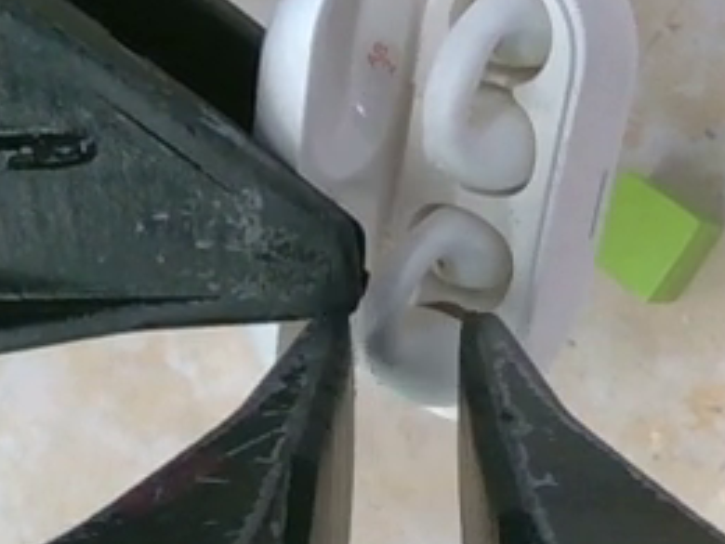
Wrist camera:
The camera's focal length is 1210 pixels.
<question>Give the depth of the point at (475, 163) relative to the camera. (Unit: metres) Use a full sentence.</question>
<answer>The camera is separated from the point at (475, 163) by 0.148 metres.</answer>
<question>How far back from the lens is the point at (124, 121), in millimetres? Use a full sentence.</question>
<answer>The camera sees the point at (124, 121) at a depth of 139 millimetres.</answer>
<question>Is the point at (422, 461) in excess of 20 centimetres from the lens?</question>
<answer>yes</answer>
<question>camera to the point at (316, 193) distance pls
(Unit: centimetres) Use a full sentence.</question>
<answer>The distance from the camera to the point at (316, 193) is 14.3 centimetres.</answer>
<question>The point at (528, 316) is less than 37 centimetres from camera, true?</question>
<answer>yes</answer>
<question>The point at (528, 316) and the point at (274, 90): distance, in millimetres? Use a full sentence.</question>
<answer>The point at (528, 316) and the point at (274, 90) are 44 millimetres apart.</answer>
